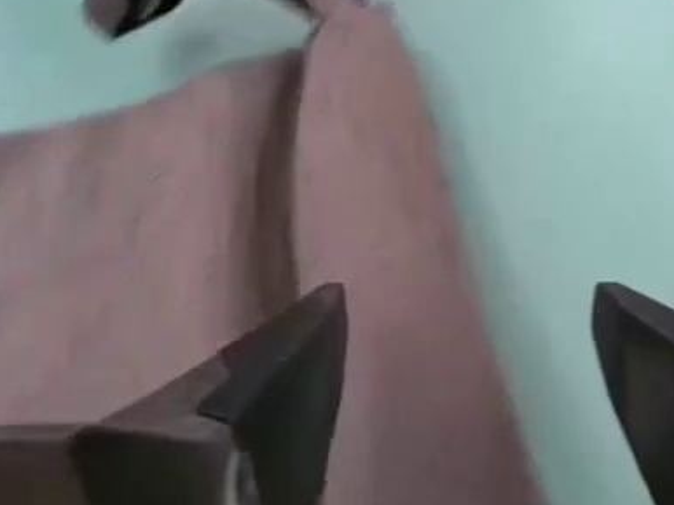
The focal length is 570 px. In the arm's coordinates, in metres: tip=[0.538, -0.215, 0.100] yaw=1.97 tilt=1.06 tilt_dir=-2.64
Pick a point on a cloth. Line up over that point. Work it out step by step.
Cloth: at (91, 243)
Where the gripper would land: (499, 442)
Offset right in the picture ≈ -0.157 m
Offset up in the picture ≈ 0.081 m
Picture right, in the arm's axes = (cos(yaw), sin(yaw)) = (cos(1.97), sin(1.97)) = (-0.389, 0.921)
Picture up, in the arm's axes = (-sin(yaw), cos(yaw)) = (-0.921, -0.389)
Move = offset right × picture right + offset up × picture up = -0.157 × (-0.389, 0.921) + 0.081 × (-0.921, -0.389) = (-0.014, -0.176) m
Goal = tip + move = (0.538, -0.215) + (-0.014, -0.176) = (0.524, -0.391) m
Length of the move = √((-0.014)² + (-0.176)²) = 0.177 m
Lined up before moving (within 0.02 m)? 0.177 ≥ 0.02, so no
